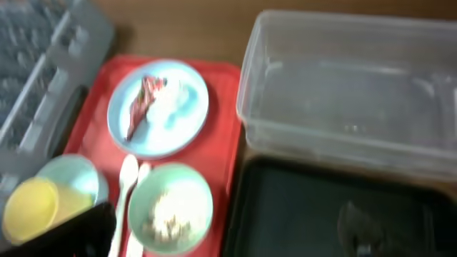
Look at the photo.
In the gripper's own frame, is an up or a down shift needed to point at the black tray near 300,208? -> down
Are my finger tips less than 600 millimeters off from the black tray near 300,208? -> yes
